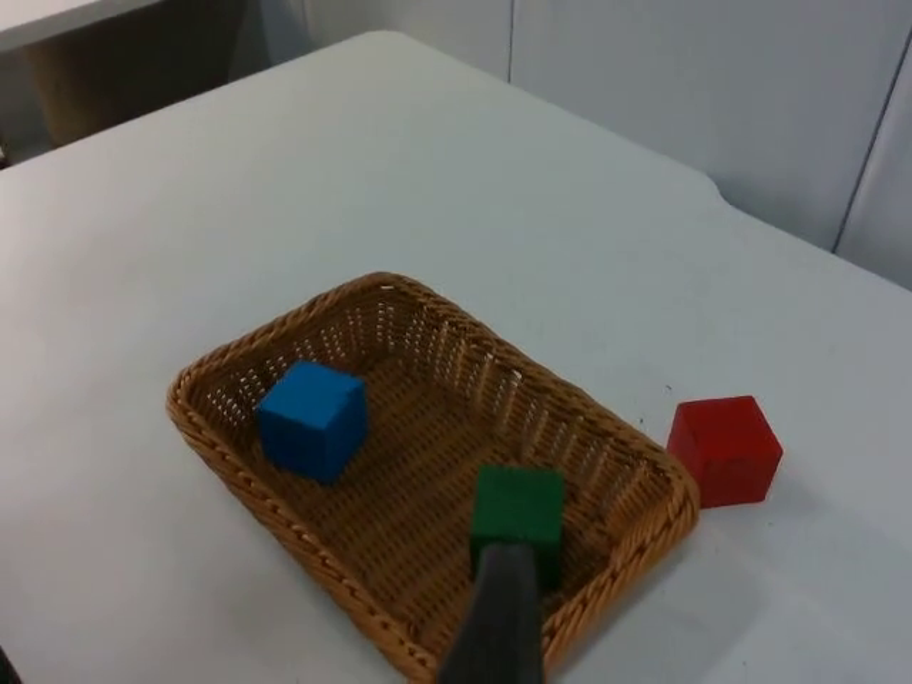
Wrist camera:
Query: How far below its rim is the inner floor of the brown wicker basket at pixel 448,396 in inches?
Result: 2 inches
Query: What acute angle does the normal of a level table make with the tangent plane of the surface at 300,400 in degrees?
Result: 90°
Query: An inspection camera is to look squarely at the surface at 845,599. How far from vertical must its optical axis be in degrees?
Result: 0°
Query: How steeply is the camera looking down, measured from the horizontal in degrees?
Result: 42°
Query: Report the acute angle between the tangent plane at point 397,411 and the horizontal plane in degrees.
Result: 2°
